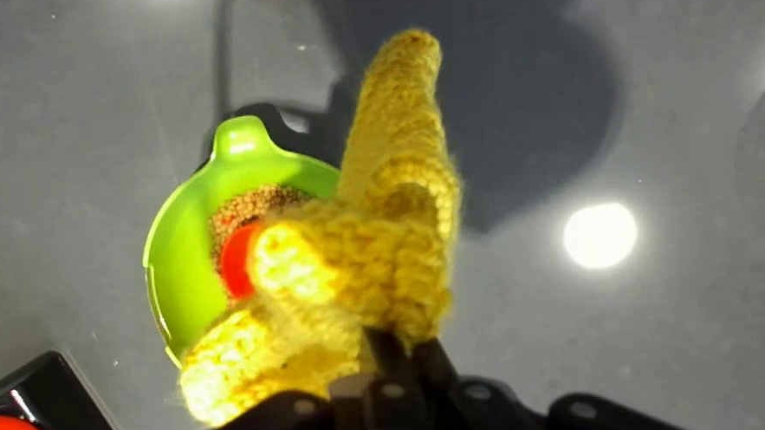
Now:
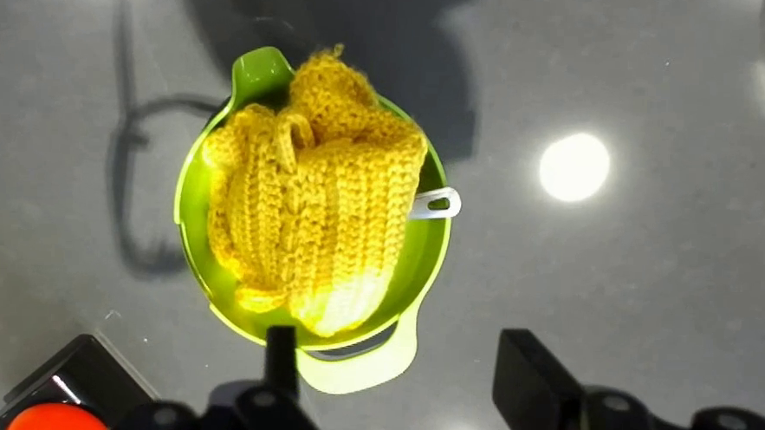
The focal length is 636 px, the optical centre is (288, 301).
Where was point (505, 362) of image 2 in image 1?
moved
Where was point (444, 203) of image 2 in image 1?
hidden
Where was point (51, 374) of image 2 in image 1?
[13, 387]
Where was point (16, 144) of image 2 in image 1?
[14, 164]
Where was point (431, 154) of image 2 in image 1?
hidden
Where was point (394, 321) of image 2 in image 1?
hidden
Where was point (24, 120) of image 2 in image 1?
[25, 144]
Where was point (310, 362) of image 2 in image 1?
hidden
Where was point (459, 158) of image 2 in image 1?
hidden
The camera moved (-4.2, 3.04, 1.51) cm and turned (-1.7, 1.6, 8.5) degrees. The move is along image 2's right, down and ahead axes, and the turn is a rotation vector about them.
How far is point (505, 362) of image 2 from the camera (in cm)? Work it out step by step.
Same point in image 1: it moved, so can't triangulate
Depth ≈ 16.8 cm
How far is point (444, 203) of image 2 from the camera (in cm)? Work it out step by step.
Same point in image 1: hidden, so can't triangulate
Depth ≈ 42.0 cm
